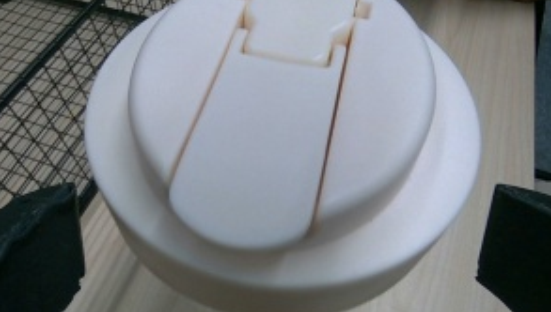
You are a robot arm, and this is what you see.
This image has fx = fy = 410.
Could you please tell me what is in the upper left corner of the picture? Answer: A black wire mesh, perhaps a basket
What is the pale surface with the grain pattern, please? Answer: A light wood-look surface
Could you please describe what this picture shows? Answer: A round white lid with a flip-up tab is seen up close between two dark gripper fingers, with a black wire mesh and a light wood-grain surface behind it.
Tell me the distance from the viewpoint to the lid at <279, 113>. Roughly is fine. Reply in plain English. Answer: From where the picture was taken, the lid at <279, 113> is about 7 cm away.
